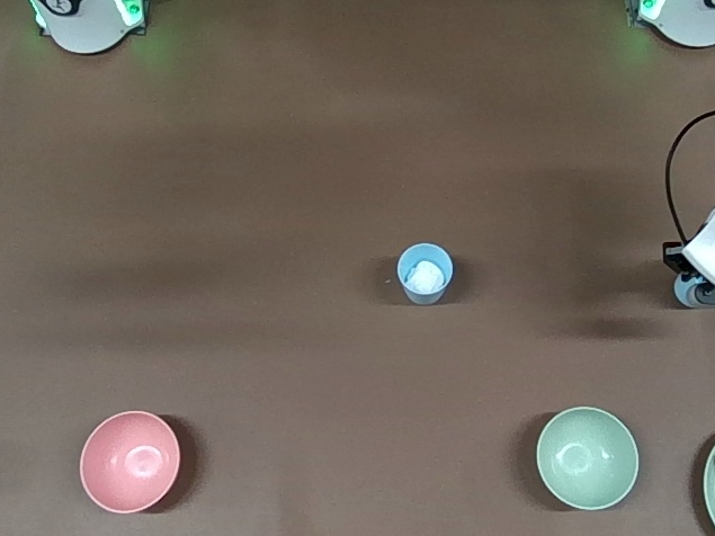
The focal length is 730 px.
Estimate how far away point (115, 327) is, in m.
1.111
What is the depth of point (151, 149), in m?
1.214
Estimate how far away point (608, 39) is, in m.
1.264
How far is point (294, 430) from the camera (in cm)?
105.1
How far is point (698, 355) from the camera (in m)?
1.076
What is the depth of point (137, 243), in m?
1.162
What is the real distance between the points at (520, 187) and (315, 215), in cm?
33.0
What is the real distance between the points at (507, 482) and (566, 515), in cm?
8.9
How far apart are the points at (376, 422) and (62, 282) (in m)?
0.536
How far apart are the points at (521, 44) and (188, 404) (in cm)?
80.6
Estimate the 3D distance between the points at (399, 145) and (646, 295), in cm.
45.5
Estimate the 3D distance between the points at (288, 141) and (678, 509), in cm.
80.6
